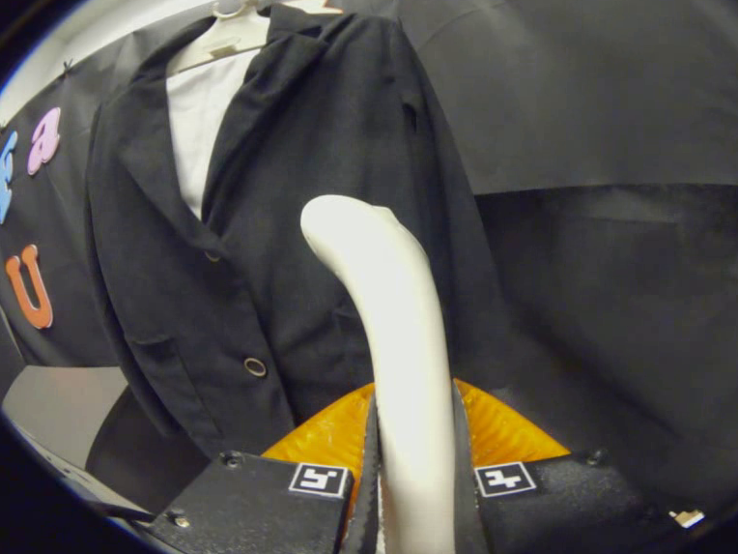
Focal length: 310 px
farther object (the point at (372, 421) | the point at (630, 220)) = the point at (630, 220)
nearer item, the point at (565, 439) vs the point at (455, 200) = the point at (455, 200)
the point at (426, 346) depth from viewpoint = 116 mm
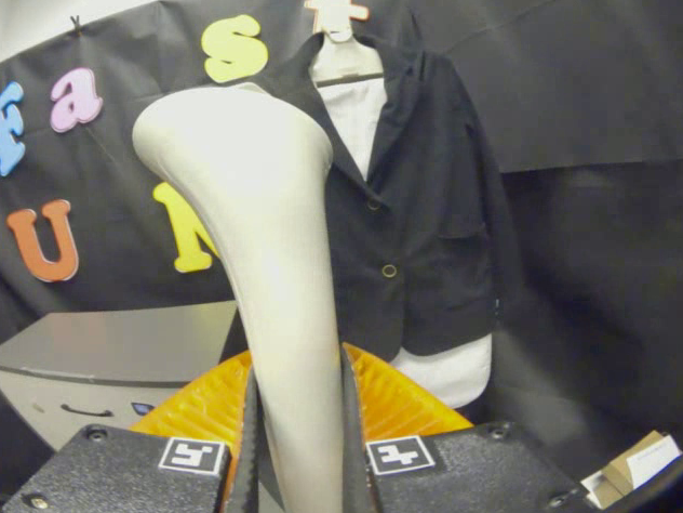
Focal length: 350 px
farther object (the point at (564, 169) | the point at (392, 376)) = the point at (564, 169)
nearer item, the point at (293, 288) vs the point at (558, 163) = the point at (293, 288)
the point at (443, 278) depth from viewpoint = 551 mm
